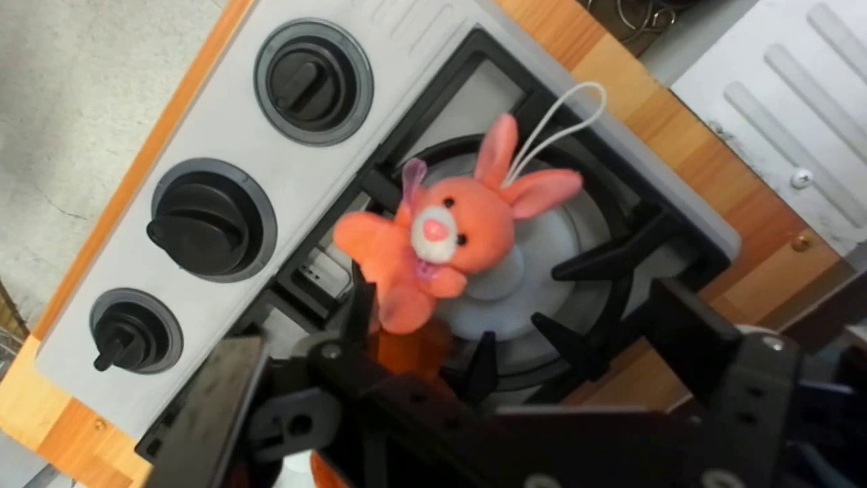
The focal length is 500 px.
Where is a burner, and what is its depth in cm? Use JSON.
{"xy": [536, 277], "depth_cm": 20.6}
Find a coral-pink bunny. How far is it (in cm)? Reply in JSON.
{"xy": [467, 223], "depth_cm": 16.0}
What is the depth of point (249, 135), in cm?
20.9
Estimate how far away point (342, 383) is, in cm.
10.1
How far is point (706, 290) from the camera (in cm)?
21.9
